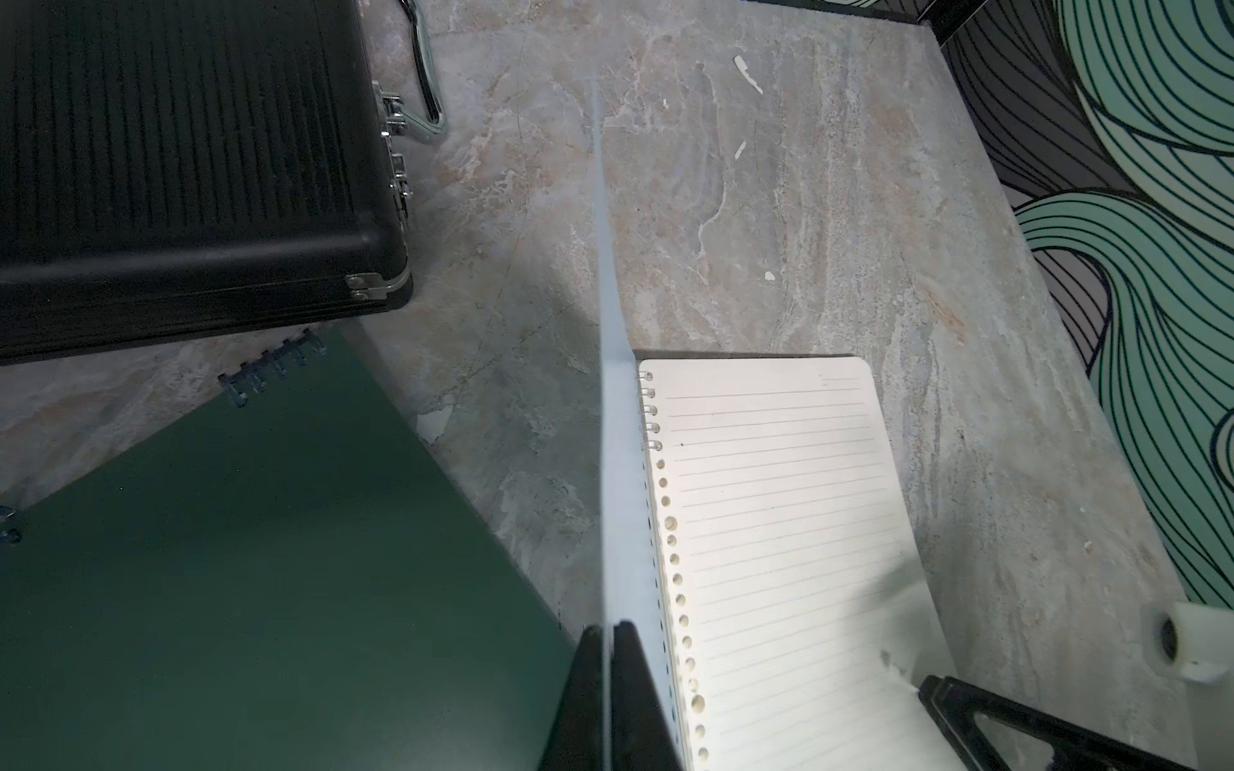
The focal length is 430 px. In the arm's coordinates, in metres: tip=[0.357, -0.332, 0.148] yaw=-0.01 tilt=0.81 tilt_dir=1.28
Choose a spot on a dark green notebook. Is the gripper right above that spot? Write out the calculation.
Dark green notebook: pixel (267, 603)
Where the gripper would land: (536, 580)
Offset right in the picture ~ -0.115 m
Offset up in the picture ~ -0.005 m
Picture right, in the arm's axes = (cos(yaw), sin(yaw)) = (cos(-0.01), sin(-0.01)) = (1.000, -0.010)
Picture up, in the arm's axes = (-sin(yaw), cos(yaw)) = (0.010, 1.000)
Move = offset right * picture right + offset up * picture up = -0.115 * (1.000, -0.010) + (-0.005) * (0.010, 1.000) = (-0.115, -0.004) m
Goal = tip + move = (0.357, -0.332) + (-0.115, -0.004) = (0.242, -0.336) m
Length of the move = sqrt((-0.115)**2 + (-0.004)**2) = 0.115 m
Lined up (within 0.02 m)? 0.115 >= 0.02, so no
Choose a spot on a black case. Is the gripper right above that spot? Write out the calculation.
Black case: pixel (203, 188)
Where the gripper would land: (536, 580)
Offset right in the picture ~ -0.141 m
Offset up in the picture ~ 0.140 m
Picture right, in the arm's axes = (cos(yaw), sin(yaw)) = (cos(-0.01), sin(-0.01)) = (1.000, -0.010)
Picture up, in the arm's axes = (-sin(yaw), cos(yaw)) = (0.010, 1.000)
Move = offset right * picture right + offset up * picture up = -0.141 * (1.000, -0.010) + 0.140 * (0.010, 1.000) = (-0.140, 0.141) m
Goal = tip + move = (0.357, -0.332) + (-0.140, 0.141) = (0.217, -0.191) m
Length of the move = sqrt((-0.140)**2 + 0.141**2) = 0.199 m
Lined up (within 0.02 m)? 0.199 >= 0.02, so no
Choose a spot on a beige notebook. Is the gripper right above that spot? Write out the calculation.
Beige notebook: pixel (803, 633)
Where the gripper would land: (536, 580)
Offset right in the picture ~ 0.153 m
Offset up in the picture ~ -0.031 m
Picture right, in the arm's axes = (cos(yaw), sin(yaw)) = (cos(-0.01), sin(-0.01)) = (1.000, -0.010)
Picture up, in the arm's axes = (-sin(yaw), cos(yaw)) = (0.010, 1.000)
Move = offset right * picture right + offset up * picture up = 0.153 * (1.000, -0.010) + (-0.031) * (0.010, 1.000) = (0.153, -0.033) m
Goal = tip + move = (0.357, -0.332) + (0.153, -0.033) = (0.510, -0.365) m
Length of the move = sqrt(0.153**2 + (-0.033)**2) = 0.157 m
Lined up (within 0.02 m)? 0.157 >= 0.02, so no
